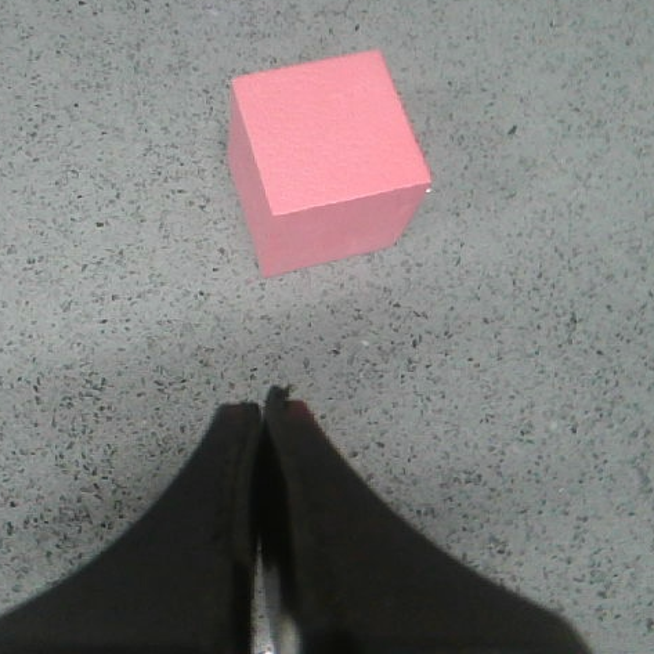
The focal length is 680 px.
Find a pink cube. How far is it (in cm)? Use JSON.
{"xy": [331, 176], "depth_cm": 23.9}
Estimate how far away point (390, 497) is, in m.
0.258
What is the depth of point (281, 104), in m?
0.248
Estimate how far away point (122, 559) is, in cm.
7.0
